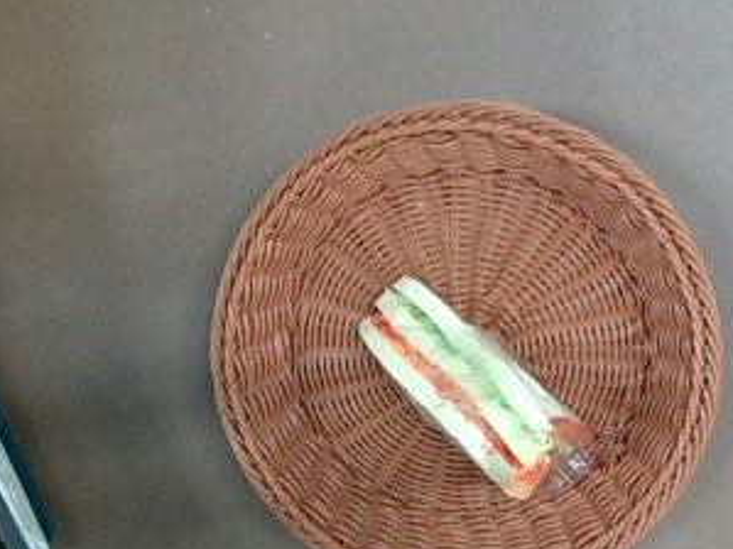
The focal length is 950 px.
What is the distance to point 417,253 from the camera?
22.65 inches

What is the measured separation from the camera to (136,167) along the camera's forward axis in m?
0.61

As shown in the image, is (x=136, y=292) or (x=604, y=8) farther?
(x=136, y=292)

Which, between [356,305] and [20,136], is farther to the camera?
[20,136]

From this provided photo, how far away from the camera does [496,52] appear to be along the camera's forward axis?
567 millimetres

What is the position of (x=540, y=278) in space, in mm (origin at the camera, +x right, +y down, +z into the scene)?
(104, 2, 561)

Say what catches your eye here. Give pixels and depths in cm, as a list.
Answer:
- sandwich (474,386): 49.8 cm
- basket (312,246): 58.3 cm

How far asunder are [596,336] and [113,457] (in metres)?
0.33

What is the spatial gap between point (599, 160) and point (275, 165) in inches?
7.90

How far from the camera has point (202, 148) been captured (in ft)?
1.99

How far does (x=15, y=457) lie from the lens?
0.59 metres

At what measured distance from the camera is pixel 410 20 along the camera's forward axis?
22.57 inches

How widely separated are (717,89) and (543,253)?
0.455 feet

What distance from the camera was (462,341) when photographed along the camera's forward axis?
518 millimetres

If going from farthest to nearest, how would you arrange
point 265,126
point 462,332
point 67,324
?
point 67,324, point 265,126, point 462,332

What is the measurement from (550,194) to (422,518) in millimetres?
216

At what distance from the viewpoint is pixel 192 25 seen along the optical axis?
597mm

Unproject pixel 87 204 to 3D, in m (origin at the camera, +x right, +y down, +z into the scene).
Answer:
(-0.173, -0.042, 0.624)
